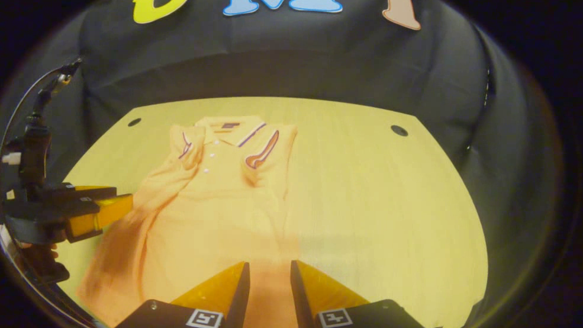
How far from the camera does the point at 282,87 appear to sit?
22.72 inches

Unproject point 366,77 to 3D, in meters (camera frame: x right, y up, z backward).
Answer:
(0.249, 0.323, -0.529)

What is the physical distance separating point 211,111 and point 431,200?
61.9 centimetres

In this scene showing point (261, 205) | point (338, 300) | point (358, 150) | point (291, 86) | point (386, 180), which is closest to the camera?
point (338, 300)

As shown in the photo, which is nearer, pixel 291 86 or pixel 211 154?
pixel 211 154

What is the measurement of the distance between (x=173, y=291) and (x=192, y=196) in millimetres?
169

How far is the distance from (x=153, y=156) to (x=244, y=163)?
24.8 centimetres

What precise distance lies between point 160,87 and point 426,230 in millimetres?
921

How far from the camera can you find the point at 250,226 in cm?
23.9

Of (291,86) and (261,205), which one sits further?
(291,86)

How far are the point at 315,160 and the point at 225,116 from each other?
30.0cm

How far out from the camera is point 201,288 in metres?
0.083

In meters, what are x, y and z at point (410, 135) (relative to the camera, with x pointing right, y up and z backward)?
(0.351, 0.104, -0.474)

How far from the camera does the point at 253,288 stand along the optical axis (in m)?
0.173

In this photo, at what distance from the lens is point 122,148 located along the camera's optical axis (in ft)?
1.224

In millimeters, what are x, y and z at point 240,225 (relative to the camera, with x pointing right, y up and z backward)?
(-69, -94, -239)

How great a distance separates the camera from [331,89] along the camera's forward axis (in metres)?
0.571

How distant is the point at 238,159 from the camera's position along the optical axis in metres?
0.346

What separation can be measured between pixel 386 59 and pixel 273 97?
0.419 metres

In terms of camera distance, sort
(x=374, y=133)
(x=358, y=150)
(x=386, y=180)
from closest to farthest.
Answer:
(x=386, y=180)
(x=358, y=150)
(x=374, y=133)

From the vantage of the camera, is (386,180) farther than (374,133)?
No

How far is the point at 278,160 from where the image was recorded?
13.17 inches

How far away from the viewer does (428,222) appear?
0.825 feet
